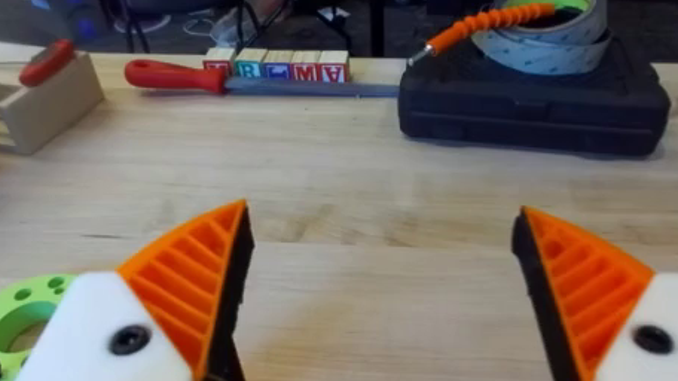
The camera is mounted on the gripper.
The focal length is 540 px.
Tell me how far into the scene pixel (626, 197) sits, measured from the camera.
Roughly 426 mm
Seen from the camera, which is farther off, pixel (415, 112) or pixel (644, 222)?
Pixel (415, 112)
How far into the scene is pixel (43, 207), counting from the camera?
Roughly 462 mm
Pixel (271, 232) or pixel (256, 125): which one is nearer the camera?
Pixel (271, 232)
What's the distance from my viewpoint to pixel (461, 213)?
Roughly 425 mm
